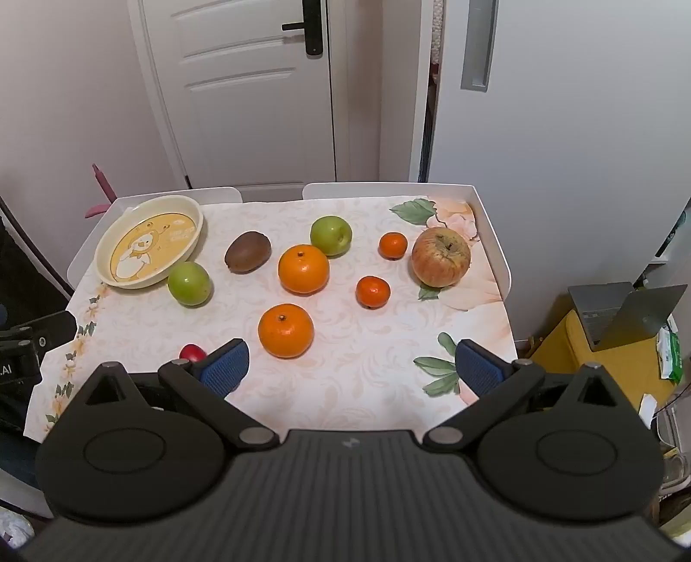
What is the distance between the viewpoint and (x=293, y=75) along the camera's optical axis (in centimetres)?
108.6

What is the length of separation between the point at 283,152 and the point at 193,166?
18.67 inches

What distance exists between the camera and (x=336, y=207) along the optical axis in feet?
1.62

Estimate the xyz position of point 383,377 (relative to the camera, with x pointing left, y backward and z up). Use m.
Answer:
(-0.035, -0.315, -0.112)

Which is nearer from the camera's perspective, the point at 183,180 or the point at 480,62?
the point at 480,62

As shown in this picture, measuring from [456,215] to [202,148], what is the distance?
4.241 ft

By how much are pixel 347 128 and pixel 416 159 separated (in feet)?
2.79

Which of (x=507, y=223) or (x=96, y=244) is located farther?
(x=507, y=223)

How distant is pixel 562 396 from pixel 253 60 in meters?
1.35

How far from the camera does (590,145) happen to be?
468mm

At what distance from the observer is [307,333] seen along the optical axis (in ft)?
1.05

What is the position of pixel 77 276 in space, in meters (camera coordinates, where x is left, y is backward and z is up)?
(0.445, -0.388, -0.014)

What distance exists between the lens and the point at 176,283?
1.143 ft

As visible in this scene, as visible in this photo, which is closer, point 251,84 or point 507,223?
point 507,223

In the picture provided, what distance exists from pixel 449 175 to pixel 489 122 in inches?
4.87

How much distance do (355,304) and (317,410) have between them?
0.13 metres

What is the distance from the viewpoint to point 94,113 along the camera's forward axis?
0.78 metres

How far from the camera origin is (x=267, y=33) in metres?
0.95

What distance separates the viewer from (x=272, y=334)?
310 millimetres

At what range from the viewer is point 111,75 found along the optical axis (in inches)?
31.72

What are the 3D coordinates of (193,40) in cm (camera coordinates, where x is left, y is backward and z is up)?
(62.1, -93.6, 90.1)

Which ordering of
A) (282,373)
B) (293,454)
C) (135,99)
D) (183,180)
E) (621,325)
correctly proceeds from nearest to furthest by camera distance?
(293,454)
(282,373)
(621,325)
(135,99)
(183,180)

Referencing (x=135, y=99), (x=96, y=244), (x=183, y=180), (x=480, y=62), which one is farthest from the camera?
(x=183, y=180)
